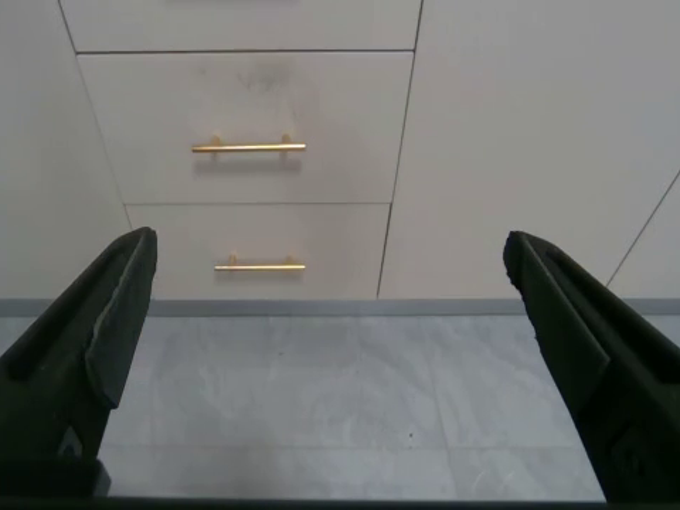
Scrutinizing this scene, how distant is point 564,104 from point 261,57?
41.6 cm

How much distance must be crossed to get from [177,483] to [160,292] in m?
0.337

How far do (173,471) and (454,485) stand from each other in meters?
0.466

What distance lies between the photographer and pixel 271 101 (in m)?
0.604

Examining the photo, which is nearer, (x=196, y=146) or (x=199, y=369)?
(x=196, y=146)

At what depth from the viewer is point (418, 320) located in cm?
96.8

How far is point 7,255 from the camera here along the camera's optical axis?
29.92 inches

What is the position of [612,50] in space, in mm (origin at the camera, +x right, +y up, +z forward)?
(342, 258, 609)

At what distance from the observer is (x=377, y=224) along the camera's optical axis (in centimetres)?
77.9

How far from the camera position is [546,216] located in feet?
2.630

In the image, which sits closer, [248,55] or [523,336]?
[248,55]

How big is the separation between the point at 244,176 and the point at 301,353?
1.278 feet

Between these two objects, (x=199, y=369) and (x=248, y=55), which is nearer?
(x=248, y=55)

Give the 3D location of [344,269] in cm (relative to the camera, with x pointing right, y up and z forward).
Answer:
(0.7, -2.8, 84.9)

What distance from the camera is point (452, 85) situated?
2.032 ft

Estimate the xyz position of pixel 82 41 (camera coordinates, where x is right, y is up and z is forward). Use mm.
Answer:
(-307, 256, 523)

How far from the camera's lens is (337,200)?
2.412 ft

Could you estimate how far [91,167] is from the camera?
2.113ft

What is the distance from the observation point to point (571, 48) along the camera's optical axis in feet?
1.978

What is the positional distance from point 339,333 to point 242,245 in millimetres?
287

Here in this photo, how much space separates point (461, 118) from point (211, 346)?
2.033 ft
